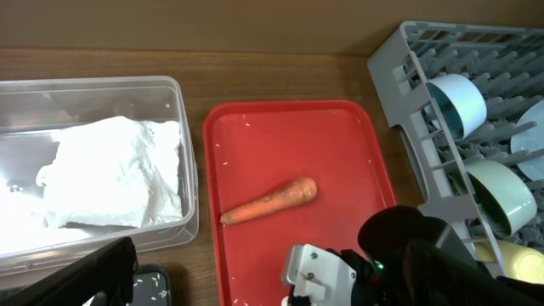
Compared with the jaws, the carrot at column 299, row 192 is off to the right.
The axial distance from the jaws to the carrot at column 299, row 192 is 26.1 cm.
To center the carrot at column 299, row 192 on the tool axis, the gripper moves 3.9 cm to the right and 15.2 cm down.
